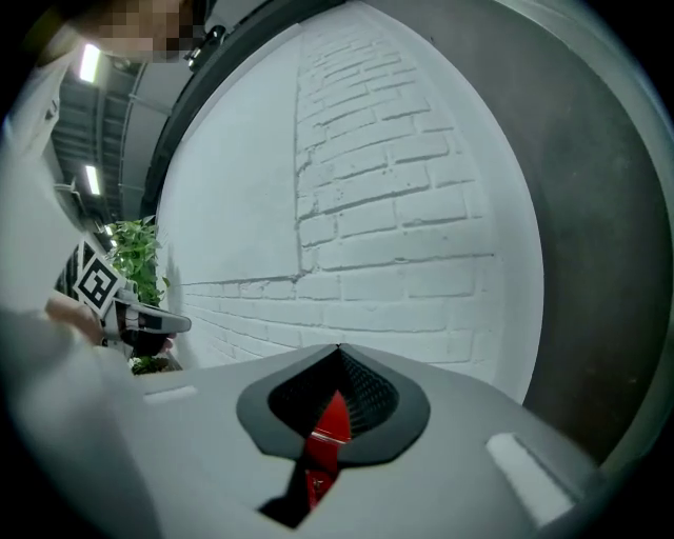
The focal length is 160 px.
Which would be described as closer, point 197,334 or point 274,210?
point 274,210

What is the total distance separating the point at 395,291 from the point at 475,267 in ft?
0.466

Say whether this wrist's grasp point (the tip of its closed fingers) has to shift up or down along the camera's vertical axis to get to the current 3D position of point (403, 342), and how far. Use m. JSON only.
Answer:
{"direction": "down", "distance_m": 0.084}

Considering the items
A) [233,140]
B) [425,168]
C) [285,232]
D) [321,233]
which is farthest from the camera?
[233,140]

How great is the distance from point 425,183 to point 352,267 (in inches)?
8.17

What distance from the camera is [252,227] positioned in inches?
16.92

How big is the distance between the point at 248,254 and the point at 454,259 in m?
0.509

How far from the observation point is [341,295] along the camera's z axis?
0.317 meters

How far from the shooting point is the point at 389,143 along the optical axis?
0.873 ft

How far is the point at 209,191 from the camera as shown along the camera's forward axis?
0.597 metres

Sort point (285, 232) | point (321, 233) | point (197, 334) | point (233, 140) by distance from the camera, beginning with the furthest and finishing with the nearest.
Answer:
point (197, 334) → point (233, 140) → point (285, 232) → point (321, 233)

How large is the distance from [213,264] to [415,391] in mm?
743

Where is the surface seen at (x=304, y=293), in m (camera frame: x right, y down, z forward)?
(-0.077, 0.057, 0.355)

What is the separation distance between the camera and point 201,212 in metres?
0.627

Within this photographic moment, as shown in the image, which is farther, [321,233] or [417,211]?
[321,233]

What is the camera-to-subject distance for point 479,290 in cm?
21.0

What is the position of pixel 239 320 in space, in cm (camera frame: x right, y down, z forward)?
(-34.0, 18.0, 48.1)

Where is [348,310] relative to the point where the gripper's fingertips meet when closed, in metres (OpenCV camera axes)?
(0.026, 0.031, 0.205)

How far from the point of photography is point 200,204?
0.641 metres

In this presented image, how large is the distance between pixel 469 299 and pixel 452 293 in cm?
3.1

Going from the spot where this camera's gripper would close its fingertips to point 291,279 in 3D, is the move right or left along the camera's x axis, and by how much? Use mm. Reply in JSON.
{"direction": "left", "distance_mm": 107}

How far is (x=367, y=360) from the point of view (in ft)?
0.268

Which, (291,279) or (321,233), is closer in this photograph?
(321,233)

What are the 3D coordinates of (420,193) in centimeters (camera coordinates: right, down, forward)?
(14.5, -13.3, 24.9)

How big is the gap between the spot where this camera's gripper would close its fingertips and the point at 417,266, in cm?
21.3

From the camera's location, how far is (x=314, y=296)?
345 millimetres

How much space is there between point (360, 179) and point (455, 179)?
17.7 centimetres
